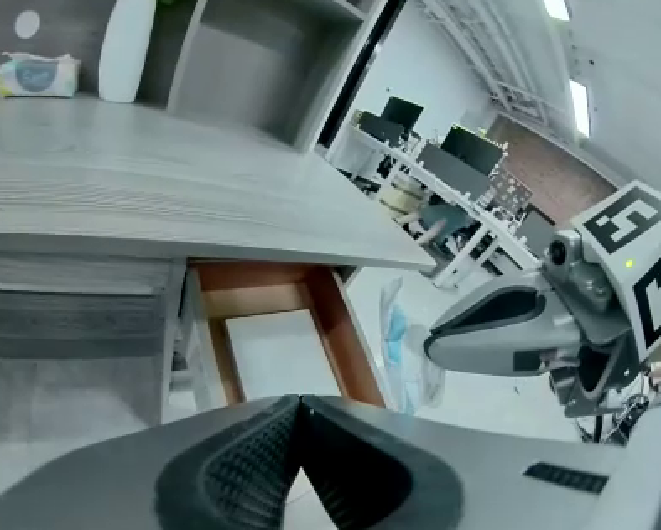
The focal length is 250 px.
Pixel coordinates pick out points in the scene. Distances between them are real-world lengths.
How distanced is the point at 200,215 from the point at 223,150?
0.182m

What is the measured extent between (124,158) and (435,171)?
259.0cm

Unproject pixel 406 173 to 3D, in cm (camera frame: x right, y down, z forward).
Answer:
(85.9, -101.7, 273.0)

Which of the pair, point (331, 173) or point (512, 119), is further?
point (512, 119)

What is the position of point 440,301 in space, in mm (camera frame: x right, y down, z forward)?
(993, 317, 2206)

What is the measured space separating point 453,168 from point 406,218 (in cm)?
80.8

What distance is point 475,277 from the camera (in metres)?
3.304

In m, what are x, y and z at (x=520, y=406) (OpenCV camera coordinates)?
(1.574, 1.114, 1.656)

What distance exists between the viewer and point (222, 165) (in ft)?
0.831

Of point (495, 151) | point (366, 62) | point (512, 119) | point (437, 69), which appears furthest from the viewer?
point (512, 119)

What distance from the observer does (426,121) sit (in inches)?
147.56

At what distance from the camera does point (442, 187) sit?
2.221 m

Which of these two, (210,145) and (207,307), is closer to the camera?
(207,307)

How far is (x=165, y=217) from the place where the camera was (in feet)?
0.470

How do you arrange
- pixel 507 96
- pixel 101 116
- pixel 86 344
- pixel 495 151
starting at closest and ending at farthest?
pixel 101 116
pixel 86 344
pixel 495 151
pixel 507 96

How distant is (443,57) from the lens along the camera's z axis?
308.5 cm

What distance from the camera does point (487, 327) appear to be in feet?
0.523

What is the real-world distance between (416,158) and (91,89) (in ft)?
8.826

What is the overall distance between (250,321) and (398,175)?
2.846 metres

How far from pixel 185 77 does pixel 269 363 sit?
50.8 centimetres

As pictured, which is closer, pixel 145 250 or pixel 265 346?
pixel 145 250

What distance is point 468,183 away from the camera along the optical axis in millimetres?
2070

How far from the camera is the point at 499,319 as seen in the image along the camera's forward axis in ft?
0.624
